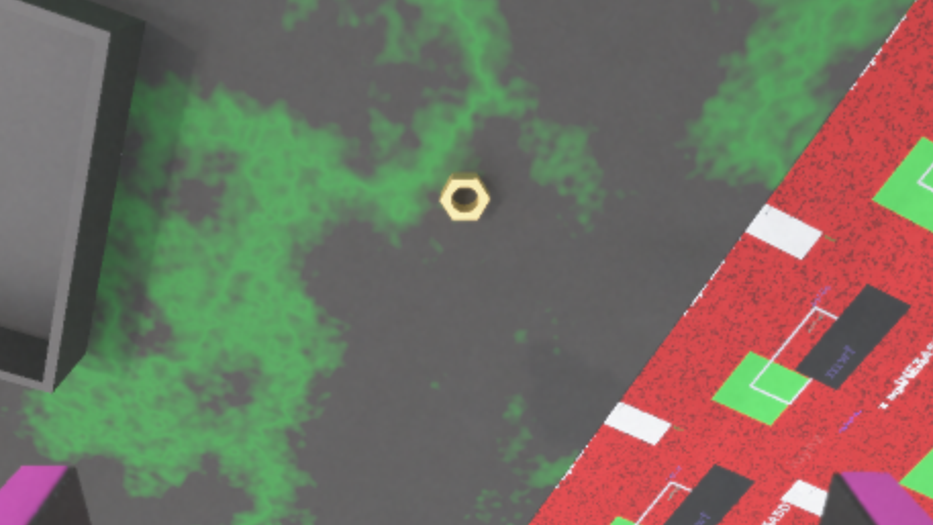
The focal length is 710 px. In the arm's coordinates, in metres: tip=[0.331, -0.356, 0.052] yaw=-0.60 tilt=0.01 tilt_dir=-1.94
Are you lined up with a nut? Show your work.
Nut: at (464, 209)
Spot straight below the gripper: (450, 193)
Offset right in the image ≈ 0.004 m
Offset up in the image ≈ -0.006 m
Image right, in the arm's axes = (cos(yaw), sin(yaw)) = (cos(-0.60), sin(-0.60)) = (0.825, -0.565)
Image up, in the arm's axes = (-sin(yaw), cos(yaw)) = (0.565, 0.825)
Move = offset right · image right + offset up · image up = 0.004 · (0.825, -0.565) + (-0.006) · (0.565, 0.825) = (0.000, -0.007) m
Goal = tip + move = (0.331, -0.356) + (0.000, -0.007) = (0.331, -0.363) m
Length of the move = √(0.000² + (-0.007)²) = 0.007 m
Lined up (within 0.02 m)? 0.007 < 0.02, so yes
